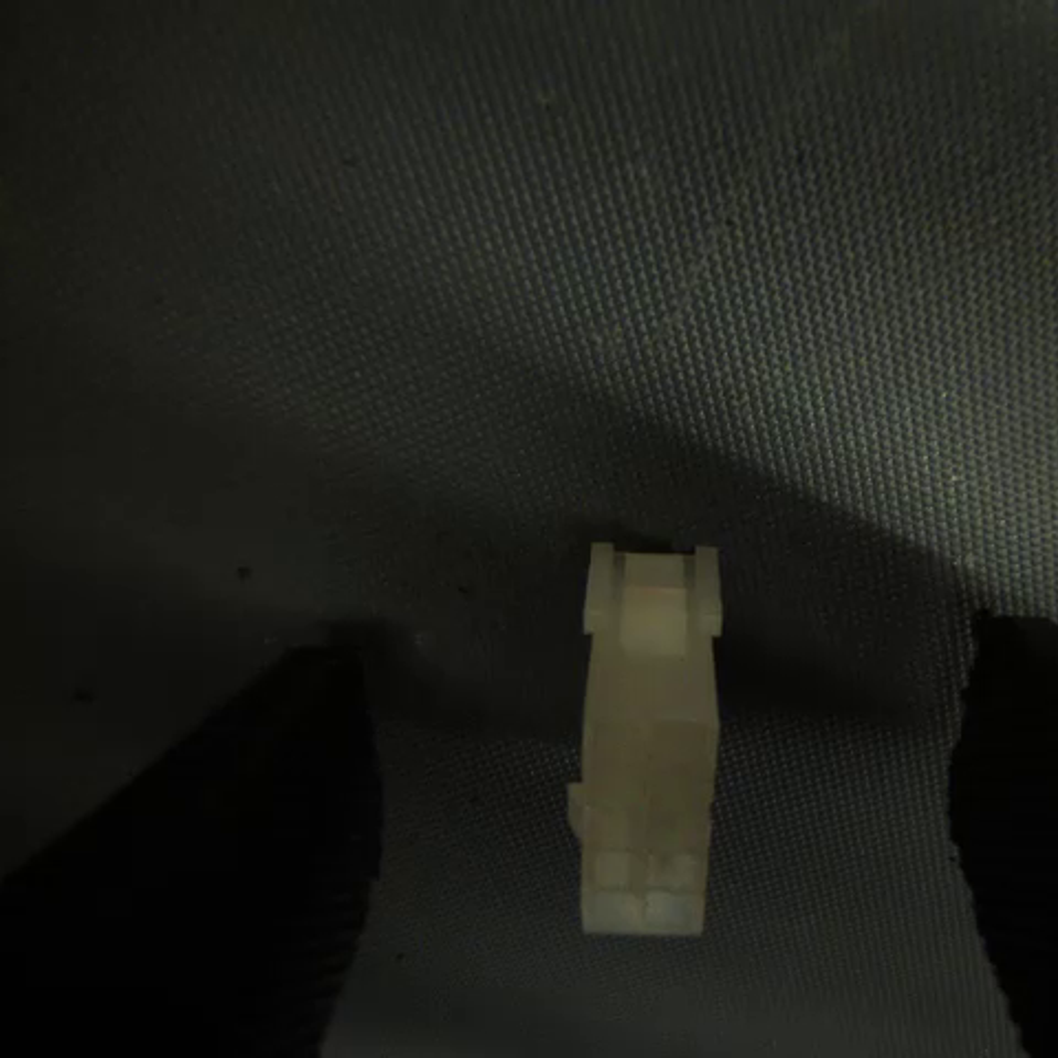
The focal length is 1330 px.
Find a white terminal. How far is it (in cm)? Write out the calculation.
Pixel: (655, 748)
Edge pixels: (629, 936), (660, 553)
Size in pixels = √((660 - 629)² + (936 - 553)²) = 384 px
Real size ≈ 3.1 cm
Distance = focal length × real size / size in pixels = 1330 × 3.1 / 384 = 10.7 cm
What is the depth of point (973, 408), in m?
0.11
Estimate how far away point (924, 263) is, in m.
0.11
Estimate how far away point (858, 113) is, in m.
0.10
